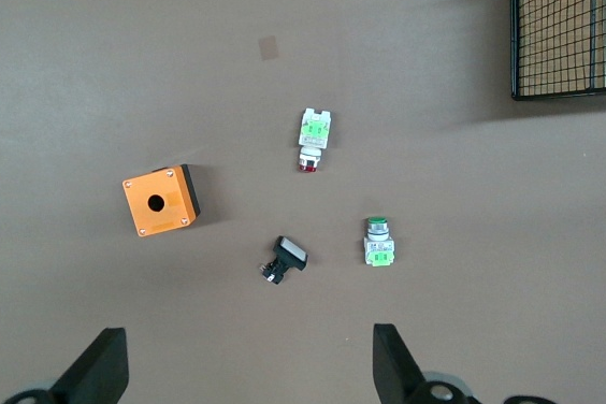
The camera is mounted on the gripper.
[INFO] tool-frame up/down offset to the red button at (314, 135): Up by 3.3 inches.
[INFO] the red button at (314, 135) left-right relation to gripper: Right.
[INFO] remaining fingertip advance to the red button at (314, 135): 15.7 inches.
